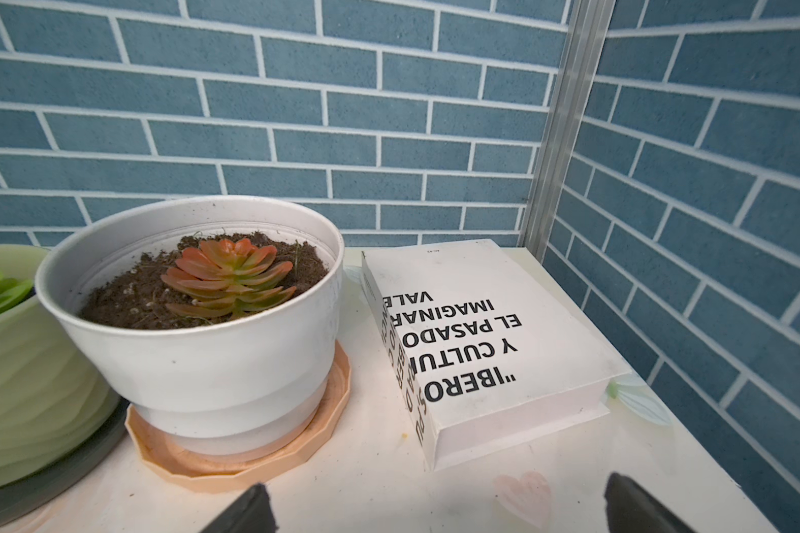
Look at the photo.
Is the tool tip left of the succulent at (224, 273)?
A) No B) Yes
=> A
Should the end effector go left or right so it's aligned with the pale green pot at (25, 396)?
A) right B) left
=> B
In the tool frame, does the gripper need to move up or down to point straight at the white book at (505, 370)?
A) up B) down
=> B
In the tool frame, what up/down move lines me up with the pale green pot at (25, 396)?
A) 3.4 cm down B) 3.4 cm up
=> A
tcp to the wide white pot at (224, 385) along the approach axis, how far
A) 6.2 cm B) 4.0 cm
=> A
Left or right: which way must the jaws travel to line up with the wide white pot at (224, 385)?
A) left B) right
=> A
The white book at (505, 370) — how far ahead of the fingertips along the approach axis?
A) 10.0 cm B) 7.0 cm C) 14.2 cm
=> C
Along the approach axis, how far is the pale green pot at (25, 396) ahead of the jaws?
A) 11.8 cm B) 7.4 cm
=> B
